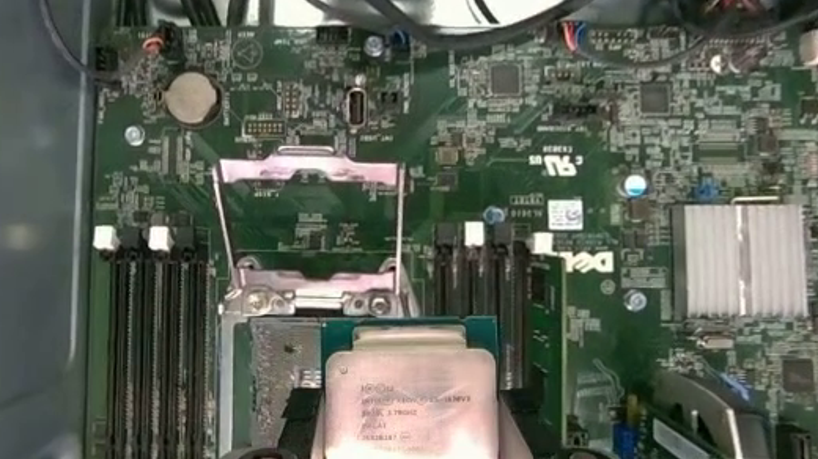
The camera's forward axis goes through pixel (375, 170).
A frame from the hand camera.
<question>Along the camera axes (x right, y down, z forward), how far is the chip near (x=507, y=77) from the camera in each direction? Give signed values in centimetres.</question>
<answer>(5.2, -3.6, 24.5)</answer>
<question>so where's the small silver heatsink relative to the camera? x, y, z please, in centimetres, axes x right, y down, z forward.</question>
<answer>(13.5, 3.0, 22.8)</answer>
